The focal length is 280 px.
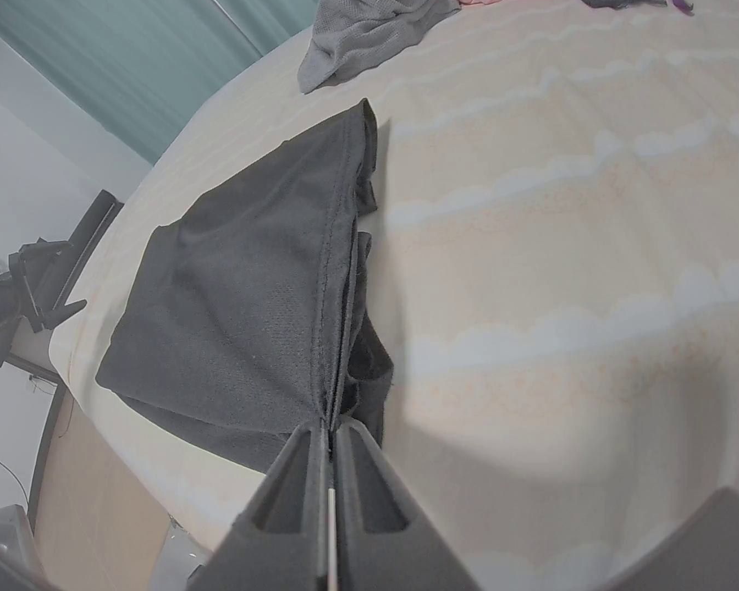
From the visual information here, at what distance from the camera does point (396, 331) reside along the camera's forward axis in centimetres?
12.5

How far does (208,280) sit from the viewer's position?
0.582 ft

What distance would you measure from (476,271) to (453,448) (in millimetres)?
71

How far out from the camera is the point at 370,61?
26.4 centimetres

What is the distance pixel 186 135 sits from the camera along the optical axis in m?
0.817

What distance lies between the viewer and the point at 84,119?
53.81 inches

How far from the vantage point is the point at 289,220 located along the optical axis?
0.168 meters

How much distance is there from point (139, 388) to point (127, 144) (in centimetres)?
287.2

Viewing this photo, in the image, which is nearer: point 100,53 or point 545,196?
point 545,196

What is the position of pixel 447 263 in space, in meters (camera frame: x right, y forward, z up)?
(0.036, 0.128, 0.014)

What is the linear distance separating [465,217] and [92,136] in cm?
297.5

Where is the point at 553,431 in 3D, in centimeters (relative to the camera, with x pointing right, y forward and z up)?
(6.1, 8.2, -4.4)

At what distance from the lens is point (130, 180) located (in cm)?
184.2

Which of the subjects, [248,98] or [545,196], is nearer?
[545,196]

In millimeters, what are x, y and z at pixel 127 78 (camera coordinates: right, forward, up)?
(-1642, 1203, 1529)

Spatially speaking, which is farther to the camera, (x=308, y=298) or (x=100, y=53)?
(x=100, y=53)

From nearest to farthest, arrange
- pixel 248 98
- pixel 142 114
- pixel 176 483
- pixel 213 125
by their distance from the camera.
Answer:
pixel 176 483 → pixel 248 98 → pixel 213 125 → pixel 142 114

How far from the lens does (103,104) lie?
1.344m

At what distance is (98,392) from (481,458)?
0.402m

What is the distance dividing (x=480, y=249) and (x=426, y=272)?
26 mm

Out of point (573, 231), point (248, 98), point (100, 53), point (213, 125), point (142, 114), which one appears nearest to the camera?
point (573, 231)

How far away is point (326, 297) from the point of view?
12.6 centimetres

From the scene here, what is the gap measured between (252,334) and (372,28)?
34.4 cm
